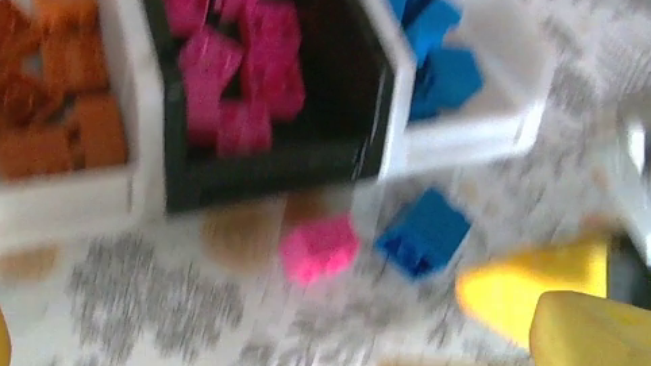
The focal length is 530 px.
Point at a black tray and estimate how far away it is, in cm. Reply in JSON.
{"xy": [261, 178], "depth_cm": 26.2}
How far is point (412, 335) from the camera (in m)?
0.287
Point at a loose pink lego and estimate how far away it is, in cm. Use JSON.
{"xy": [318, 249], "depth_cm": 26.0}
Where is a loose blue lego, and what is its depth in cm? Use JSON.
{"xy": [423, 230], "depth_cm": 28.4}
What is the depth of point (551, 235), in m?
0.349
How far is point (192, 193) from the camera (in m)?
0.245
